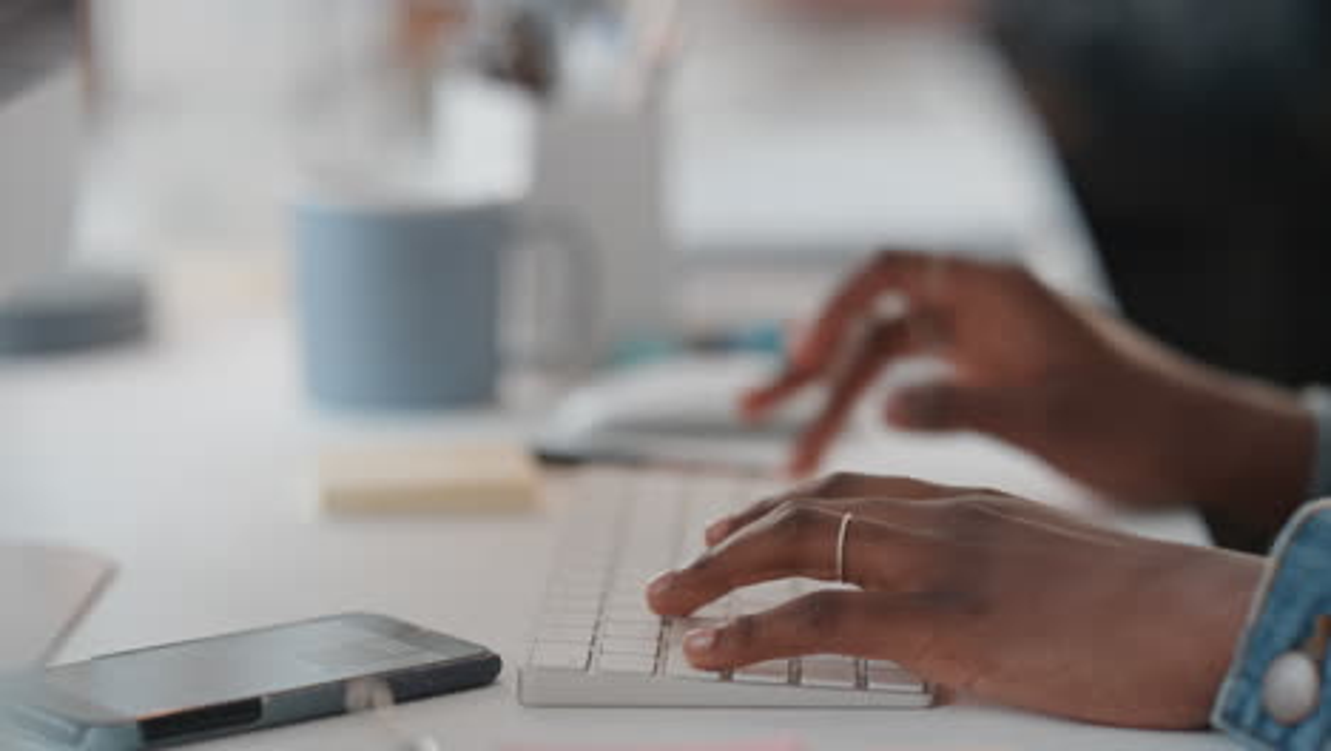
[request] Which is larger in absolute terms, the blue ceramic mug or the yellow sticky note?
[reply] The blue ceramic mug
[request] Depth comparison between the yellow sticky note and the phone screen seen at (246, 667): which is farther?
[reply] The yellow sticky note
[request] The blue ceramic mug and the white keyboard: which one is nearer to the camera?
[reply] The white keyboard
